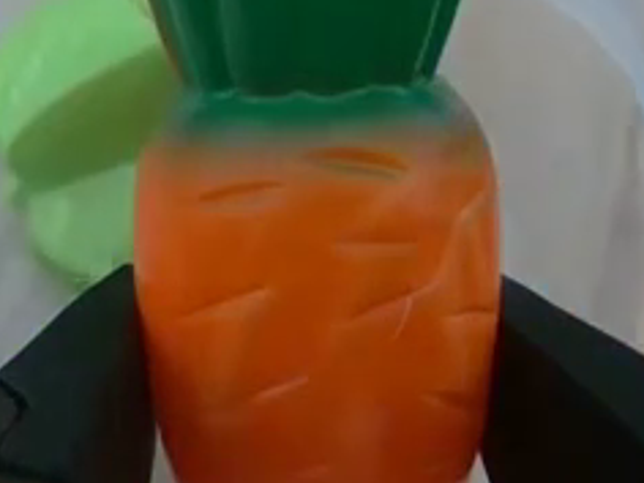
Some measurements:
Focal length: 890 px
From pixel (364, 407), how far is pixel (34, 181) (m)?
0.061 m
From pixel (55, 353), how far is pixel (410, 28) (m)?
0.044 m
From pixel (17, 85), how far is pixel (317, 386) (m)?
0.067 m
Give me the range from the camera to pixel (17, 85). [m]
0.120 m
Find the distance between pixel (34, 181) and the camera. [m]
0.118 m
